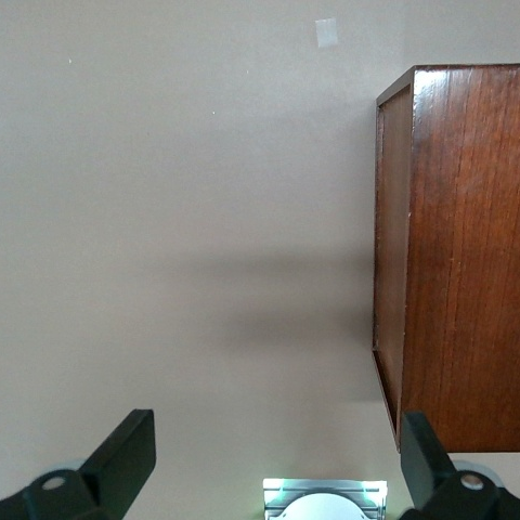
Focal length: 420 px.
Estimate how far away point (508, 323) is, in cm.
36.5
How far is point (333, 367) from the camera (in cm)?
61.2
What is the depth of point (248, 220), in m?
0.56
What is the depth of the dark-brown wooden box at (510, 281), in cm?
37.1
